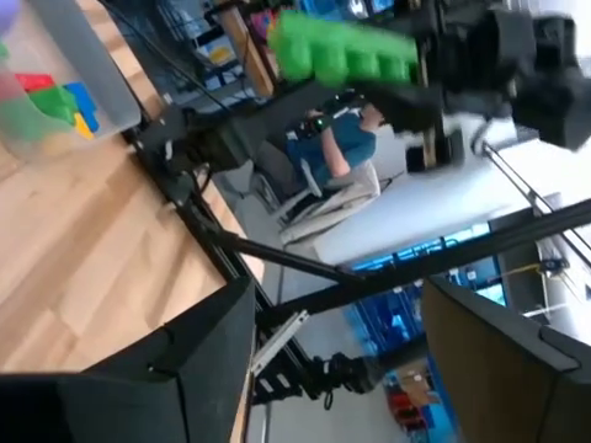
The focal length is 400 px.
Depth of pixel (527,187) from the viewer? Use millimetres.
3536 mm, roughly.

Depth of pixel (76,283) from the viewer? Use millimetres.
427 mm, roughly.

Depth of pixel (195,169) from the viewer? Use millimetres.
638 mm, roughly.

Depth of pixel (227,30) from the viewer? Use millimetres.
1685 mm, roughly.

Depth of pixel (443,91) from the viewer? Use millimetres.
352 mm, roughly.

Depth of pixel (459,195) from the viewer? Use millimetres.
4373 mm, roughly.

